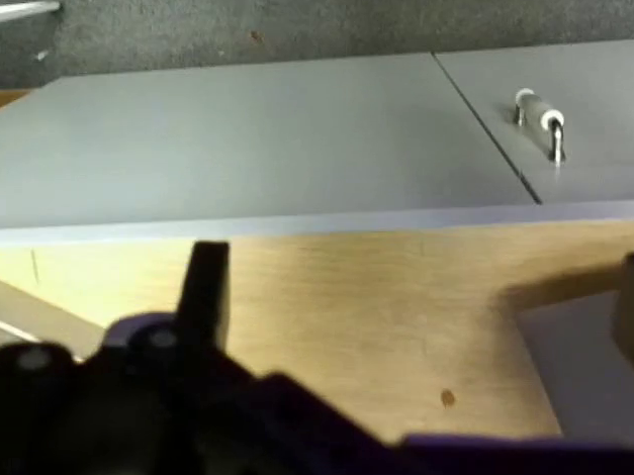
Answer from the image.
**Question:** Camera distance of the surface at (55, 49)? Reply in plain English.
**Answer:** It's about 1182 millimetres away.

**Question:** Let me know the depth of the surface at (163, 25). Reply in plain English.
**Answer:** Approximately 1159 millimetres.

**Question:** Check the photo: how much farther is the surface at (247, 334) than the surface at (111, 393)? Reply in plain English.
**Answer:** Depth difference is 336 millimetres.

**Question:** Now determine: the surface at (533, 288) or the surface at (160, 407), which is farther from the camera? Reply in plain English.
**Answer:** The surface at (533, 288).

